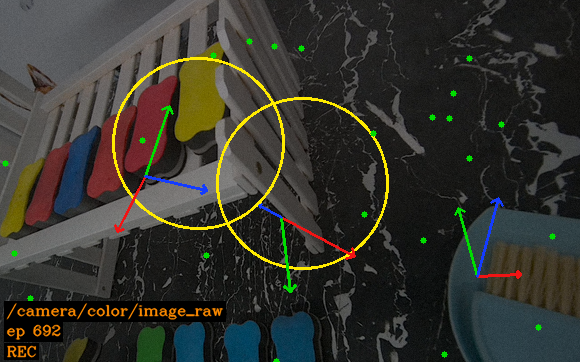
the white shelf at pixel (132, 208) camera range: 18.7 centimetres.
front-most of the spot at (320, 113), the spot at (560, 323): The spot at (560, 323).
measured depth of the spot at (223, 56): 20.1 centimetres.
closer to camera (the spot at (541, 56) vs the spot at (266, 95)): The spot at (266, 95).
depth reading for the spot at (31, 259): 22.1 centimetres.
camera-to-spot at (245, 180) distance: 15.9 centimetres.
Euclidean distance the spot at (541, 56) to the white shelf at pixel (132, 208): 33.7 centimetres.
